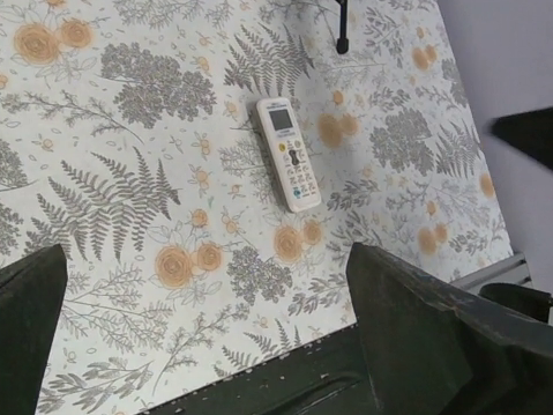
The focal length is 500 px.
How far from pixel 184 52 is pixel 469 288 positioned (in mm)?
538

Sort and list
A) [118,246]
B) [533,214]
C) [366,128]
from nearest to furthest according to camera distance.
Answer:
[118,246]
[366,128]
[533,214]

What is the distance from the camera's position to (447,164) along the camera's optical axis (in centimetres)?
81.0

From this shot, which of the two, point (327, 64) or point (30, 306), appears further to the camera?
point (327, 64)

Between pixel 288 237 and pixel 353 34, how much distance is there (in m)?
0.340

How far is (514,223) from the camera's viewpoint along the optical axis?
89.4 cm

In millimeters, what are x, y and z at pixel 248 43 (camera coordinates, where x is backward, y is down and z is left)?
(-586, -196, 34)

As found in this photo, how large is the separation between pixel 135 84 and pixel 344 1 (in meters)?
0.335

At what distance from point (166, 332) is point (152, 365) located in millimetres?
31

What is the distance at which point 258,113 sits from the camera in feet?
1.852

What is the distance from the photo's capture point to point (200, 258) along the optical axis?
48.4 centimetres

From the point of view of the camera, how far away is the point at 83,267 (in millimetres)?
406

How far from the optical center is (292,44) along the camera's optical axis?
63.6cm

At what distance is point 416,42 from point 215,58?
0.421 metres

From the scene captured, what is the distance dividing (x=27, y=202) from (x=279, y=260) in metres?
0.271

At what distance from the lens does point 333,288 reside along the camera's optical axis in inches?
23.36

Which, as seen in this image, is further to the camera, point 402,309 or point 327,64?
point 327,64

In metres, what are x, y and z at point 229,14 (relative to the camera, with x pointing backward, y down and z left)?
(-0.575, -0.227, 0.057)

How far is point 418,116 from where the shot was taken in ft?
2.582

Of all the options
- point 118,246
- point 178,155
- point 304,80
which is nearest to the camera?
point 118,246

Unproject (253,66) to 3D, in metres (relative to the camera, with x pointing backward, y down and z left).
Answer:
(-0.583, -0.167, 0.029)

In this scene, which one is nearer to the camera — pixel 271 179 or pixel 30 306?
pixel 30 306

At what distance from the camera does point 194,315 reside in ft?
1.531
